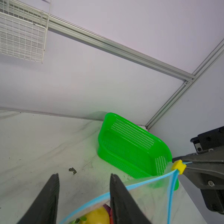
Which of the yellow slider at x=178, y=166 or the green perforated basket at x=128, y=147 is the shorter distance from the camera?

The yellow slider.

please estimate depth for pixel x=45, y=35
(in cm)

Approx. 33.4 cm.

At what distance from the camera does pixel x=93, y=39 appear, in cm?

Approx. 45.9 cm.

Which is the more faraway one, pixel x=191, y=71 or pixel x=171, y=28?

Pixel x=191, y=71.

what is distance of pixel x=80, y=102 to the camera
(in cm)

Approx. 65.4 cm.

